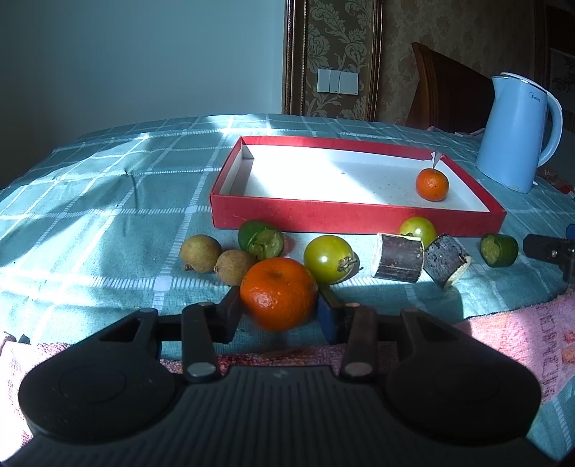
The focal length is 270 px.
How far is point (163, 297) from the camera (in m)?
0.17
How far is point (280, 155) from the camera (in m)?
0.37
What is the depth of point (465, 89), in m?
1.02
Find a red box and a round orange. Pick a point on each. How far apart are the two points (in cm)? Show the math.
Red box: at (288, 182), depth ≈ 31.5 cm
Round orange: at (278, 289), depth ≈ 13.0 cm
Offset across the image ≈ 8.5 cm
Depth offset = 31.5 - 13.0 = 18.5 cm
Distance = sqrt(offset across the image^2 + depth offset^2) = sqrt(8.5^2 + 18.5^2) = 20.4 cm
